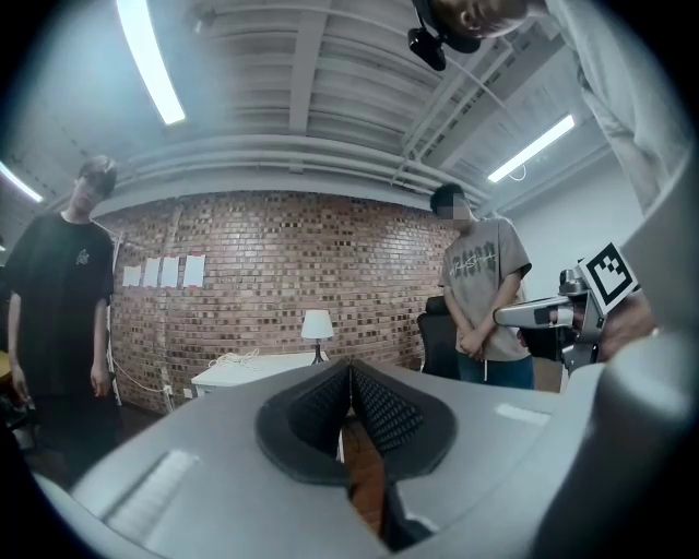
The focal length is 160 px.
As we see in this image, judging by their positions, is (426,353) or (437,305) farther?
(437,305)

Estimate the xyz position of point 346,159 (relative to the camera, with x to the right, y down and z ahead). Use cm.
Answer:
(-1.4, -118.4, 144.8)

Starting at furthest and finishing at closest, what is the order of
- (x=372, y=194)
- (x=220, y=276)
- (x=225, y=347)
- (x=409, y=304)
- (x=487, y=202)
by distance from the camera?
(x=487, y=202)
(x=372, y=194)
(x=409, y=304)
(x=220, y=276)
(x=225, y=347)

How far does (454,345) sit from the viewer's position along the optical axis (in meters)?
1.262

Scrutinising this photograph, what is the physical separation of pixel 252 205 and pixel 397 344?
2054 mm

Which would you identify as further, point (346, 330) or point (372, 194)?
point (372, 194)

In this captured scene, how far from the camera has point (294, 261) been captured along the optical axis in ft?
4.842

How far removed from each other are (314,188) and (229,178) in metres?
0.988

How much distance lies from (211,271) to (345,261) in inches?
50.23

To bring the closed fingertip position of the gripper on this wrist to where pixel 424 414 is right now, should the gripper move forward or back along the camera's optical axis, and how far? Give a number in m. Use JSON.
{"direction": "back", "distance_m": 0.061}

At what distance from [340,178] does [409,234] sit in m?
1.091

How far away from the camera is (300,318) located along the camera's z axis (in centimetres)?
138.5

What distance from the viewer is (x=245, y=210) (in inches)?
56.69

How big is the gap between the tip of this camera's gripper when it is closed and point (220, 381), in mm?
990

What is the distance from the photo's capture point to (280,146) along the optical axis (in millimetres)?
1303

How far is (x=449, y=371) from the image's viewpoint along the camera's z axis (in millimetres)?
1239

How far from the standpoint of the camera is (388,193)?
6.520ft

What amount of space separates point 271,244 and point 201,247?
27.70 inches

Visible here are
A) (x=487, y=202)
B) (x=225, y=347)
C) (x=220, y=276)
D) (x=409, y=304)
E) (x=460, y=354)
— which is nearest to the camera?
(x=460, y=354)

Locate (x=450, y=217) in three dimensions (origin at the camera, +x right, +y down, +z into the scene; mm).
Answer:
(552, -323, 776)

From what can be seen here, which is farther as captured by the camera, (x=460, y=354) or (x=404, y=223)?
(x=404, y=223)

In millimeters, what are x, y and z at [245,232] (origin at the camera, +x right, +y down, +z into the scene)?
(-988, -438, 1400)

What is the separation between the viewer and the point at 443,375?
1.245m

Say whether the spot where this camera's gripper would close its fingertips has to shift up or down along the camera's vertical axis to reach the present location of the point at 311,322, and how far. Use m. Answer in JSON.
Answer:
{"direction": "down", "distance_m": 0.229}

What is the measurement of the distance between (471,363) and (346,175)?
2.201 m

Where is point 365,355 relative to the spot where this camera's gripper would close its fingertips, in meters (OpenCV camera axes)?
(0.154, 0.686, 1.355)

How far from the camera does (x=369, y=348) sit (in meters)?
1.492
